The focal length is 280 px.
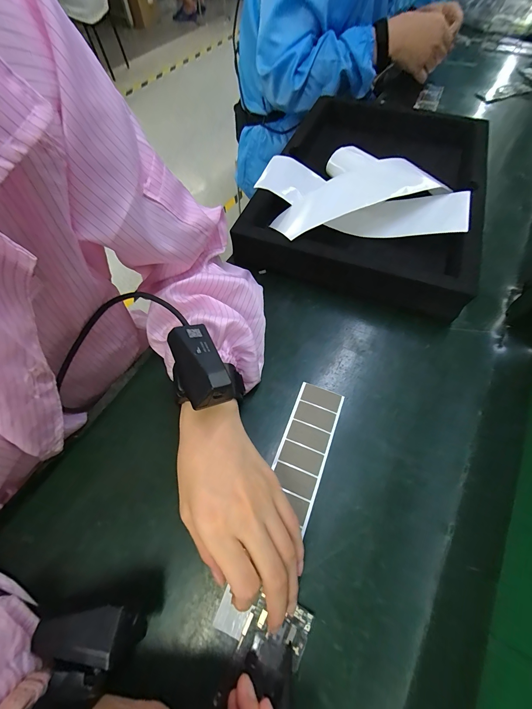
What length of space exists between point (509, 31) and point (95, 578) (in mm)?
1340

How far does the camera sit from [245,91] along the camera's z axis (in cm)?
73.5

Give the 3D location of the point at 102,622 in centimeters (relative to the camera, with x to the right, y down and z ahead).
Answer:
(-10.8, 17.6, 18.5)

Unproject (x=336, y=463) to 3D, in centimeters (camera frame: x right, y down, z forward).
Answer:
(6.8, 10.6, 27.2)

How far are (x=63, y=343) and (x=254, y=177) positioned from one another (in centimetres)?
82.2

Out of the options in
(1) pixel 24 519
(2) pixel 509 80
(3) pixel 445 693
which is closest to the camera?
(3) pixel 445 693

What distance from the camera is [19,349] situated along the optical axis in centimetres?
17.9

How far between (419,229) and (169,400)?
38.1 centimetres

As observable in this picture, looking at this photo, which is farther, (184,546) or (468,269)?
(468,269)

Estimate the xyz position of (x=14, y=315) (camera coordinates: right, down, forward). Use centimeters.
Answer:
(-15.6, -2.4, 17.5)

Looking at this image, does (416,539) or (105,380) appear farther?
(105,380)

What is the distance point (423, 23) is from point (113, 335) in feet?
2.358

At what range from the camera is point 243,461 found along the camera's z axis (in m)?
0.225

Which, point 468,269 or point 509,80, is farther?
point 509,80

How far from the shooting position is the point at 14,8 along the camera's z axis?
0.132 meters

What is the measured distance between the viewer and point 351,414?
295 millimetres

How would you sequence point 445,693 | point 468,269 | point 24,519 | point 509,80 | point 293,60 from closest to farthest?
point 445,693, point 24,519, point 468,269, point 293,60, point 509,80

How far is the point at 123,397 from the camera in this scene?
303 mm

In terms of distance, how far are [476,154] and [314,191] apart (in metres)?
0.273

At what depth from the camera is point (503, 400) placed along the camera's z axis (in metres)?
0.291

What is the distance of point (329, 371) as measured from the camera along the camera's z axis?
12.45 inches

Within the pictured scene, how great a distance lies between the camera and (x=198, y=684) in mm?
205

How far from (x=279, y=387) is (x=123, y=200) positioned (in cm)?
21.6
